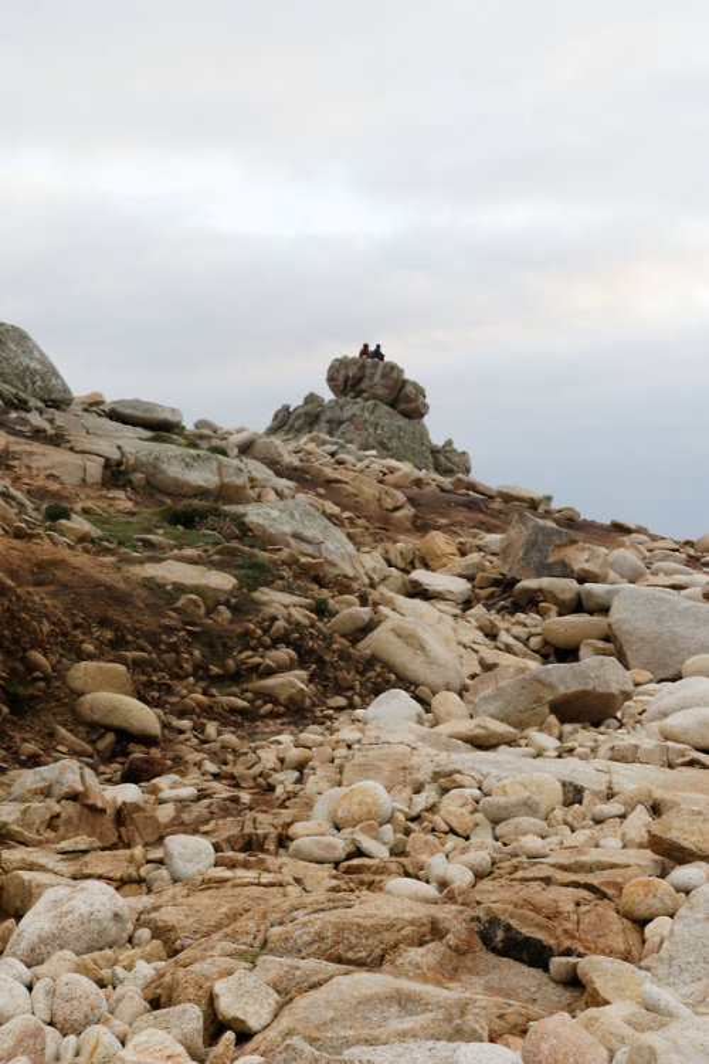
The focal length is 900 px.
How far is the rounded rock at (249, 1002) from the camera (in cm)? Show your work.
Endpoints: (212, 1002), (280, 1002)
Physical span: about 29.6 cm
Span in the image = 280 - 212 = 68 px
Distance = focal length * physical span / span in the image = 900 * 29.6 / 68 = 391.8 cm
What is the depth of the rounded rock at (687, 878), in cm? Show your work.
Endpoints: (665, 879), (708, 878)
Physical span: about 25.6 cm
Span in the image = sqrt((708 - 665)^2 + (879 - 878)^2) = 43 px
Distance = focal length * physical span / span in the image = 900 * 25.6 / 43 = 535.8 cm
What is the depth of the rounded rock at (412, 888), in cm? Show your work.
Endpoints: (385, 883), (440, 896)
Physical span: about 34.9 cm
Span in the image = sqrt((440 - 385)^2 + (896 - 883)^2) = 57 px
Distance = focal length * physical span / span in the image = 900 * 34.9 / 57 = 551.1 cm
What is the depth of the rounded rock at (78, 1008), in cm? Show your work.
Endpoints: (76, 973), (76, 1034)
Physical span: about 27.7 cm
Span in the image = 1034 - 973 = 61 px
Distance = focal length * physical span / span in the image = 900 * 27.7 / 61 = 408.7 cm
